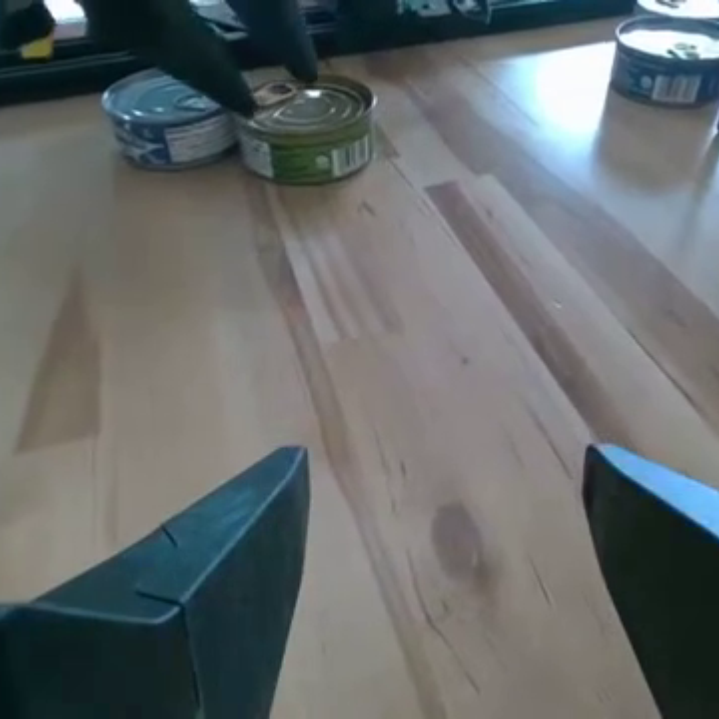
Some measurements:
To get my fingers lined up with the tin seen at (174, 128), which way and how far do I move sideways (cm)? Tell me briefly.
14.2 cm left, approximately.
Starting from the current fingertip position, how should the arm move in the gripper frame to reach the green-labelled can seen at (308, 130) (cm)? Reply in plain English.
6.0 cm left, 5.0 cm up and 29.1 cm forward from the fingertips.
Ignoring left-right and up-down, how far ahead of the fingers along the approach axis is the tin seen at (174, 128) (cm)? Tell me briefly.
Roughly 31.1 cm.
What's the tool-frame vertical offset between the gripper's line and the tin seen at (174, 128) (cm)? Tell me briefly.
5.1 cm up relative to the gripper axis.
